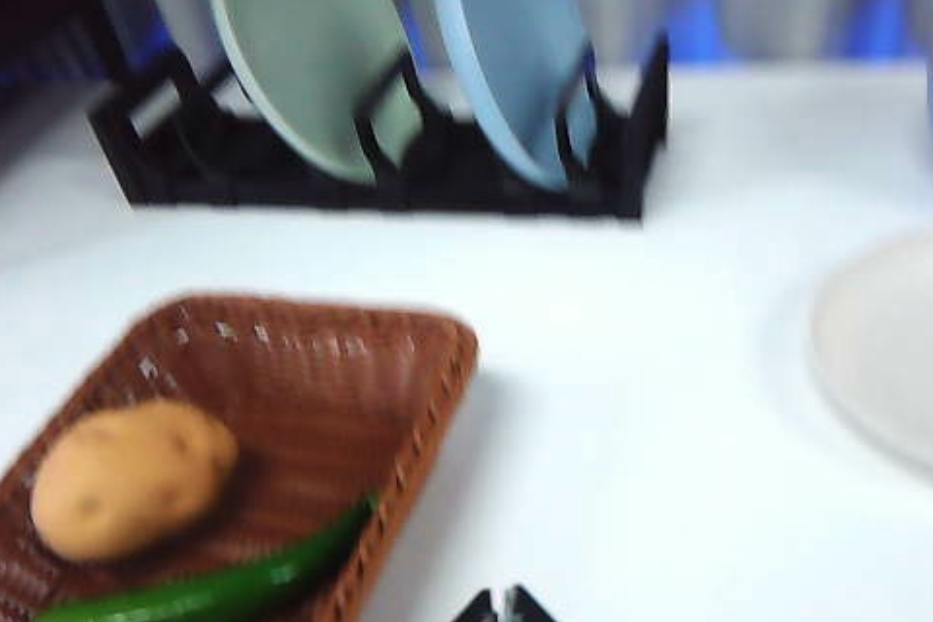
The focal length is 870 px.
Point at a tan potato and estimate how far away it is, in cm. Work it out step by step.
Position in the image: (131, 475)
Edges: (101, 410), (161, 539)
Size in pixels = √((161 - 101)² + (539 - 410)²) = 142 px
Actual size ≈ 6.2 cm
Distance = focal length · actual size / size in pixels = 870 · 6.2 / 142 = 38.0 cm
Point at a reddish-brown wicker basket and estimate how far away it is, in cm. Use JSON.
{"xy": [339, 397], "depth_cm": 46.5}
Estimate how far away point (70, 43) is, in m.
0.79
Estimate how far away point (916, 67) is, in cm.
67.0
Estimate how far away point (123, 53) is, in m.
0.81
